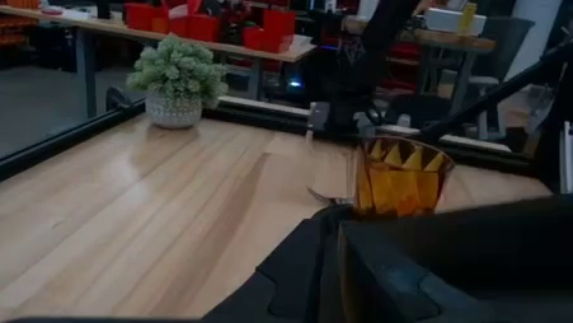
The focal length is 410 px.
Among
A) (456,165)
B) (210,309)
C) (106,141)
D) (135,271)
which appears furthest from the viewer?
(456,165)

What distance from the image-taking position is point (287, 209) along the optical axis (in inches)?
19.27

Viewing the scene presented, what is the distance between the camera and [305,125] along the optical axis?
75.1cm

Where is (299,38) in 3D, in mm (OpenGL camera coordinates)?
(79, 745, -2519)

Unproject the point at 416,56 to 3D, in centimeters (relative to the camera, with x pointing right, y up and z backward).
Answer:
(86.7, 70.0, -273.6)

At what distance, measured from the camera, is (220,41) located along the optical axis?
214.4 cm

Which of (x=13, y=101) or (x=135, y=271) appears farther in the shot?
(x=13, y=101)

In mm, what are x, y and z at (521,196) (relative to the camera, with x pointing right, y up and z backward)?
(363, -54, -620)

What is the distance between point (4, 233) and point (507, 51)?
2.31 metres

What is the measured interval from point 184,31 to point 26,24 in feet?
8.47

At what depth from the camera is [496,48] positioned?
6.787ft

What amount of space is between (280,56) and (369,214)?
5.918 ft

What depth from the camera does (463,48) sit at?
6.490 feet

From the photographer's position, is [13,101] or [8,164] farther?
[13,101]

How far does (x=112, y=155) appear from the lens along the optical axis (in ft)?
1.85

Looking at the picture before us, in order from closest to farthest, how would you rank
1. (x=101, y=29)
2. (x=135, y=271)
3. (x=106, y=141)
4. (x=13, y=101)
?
1. (x=135, y=271)
2. (x=106, y=141)
3. (x=101, y=29)
4. (x=13, y=101)

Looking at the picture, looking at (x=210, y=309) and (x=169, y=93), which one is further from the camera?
(x=169, y=93)

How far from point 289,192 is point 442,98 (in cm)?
225.4

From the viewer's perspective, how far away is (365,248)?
86 millimetres

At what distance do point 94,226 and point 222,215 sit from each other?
0.13 meters

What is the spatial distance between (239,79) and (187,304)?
3.36m

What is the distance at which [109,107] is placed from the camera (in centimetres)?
72.8

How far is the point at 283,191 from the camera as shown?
0.53m
